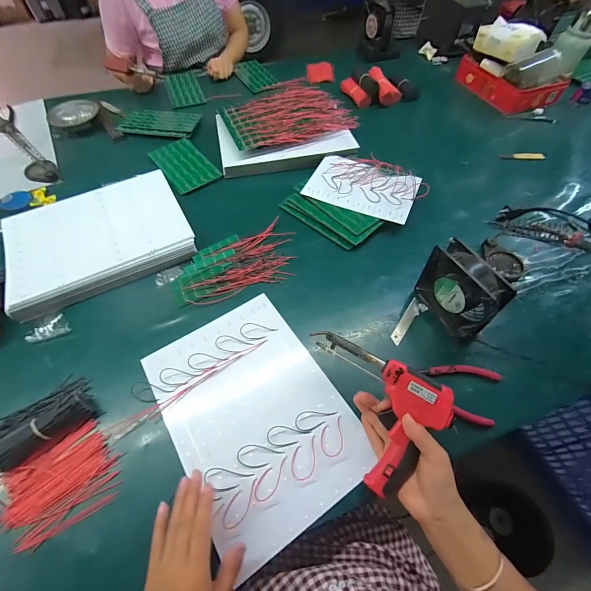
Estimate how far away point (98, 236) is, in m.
0.59
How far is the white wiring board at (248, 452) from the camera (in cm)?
45.1
